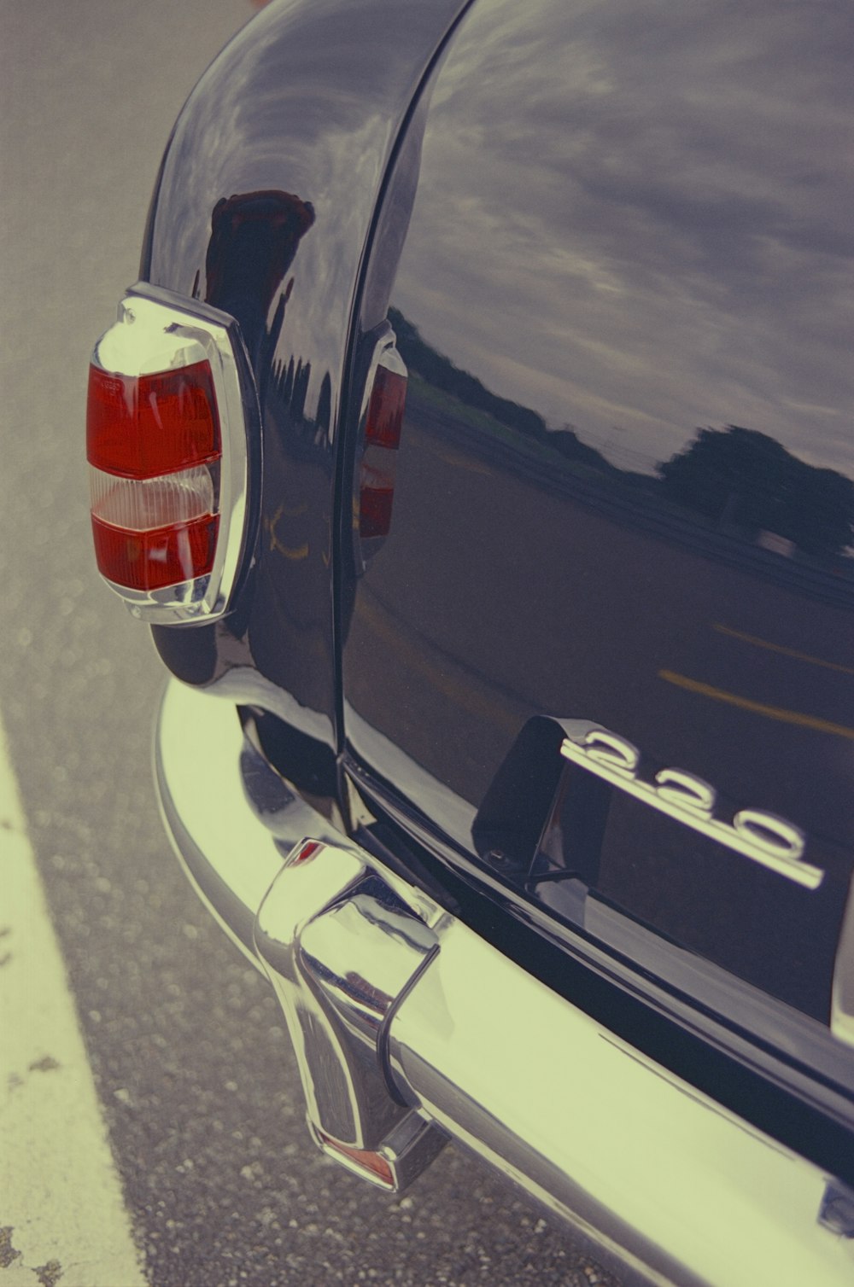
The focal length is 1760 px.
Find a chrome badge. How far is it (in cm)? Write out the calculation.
Position in the image: (692, 802)
Opposite edges: (563, 727), (823, 874)
Size in pixels = sqrt((823 - 563)^2 + (874 - 727)^2) = 299 px
Real size: about 15.1 cm
Depth = focal length * real size / size in pixels = 1760 * 15.1 / 299 = 88.9 cm
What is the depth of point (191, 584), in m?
1.057
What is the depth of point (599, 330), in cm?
88.3
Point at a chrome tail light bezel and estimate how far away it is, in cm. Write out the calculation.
Position in the image: (177, 346)
Opposite edges: (177, 295), (215, 620)
Size in pixels = sqrt((215 - 177)^2 + (620 - 295)^2) = 327 px
Real size: about 18.9 cm
Depth = focal length * real size / size in pixels = 1760 * 18.9 / 327 = 101.7 cm
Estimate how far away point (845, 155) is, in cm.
83.8
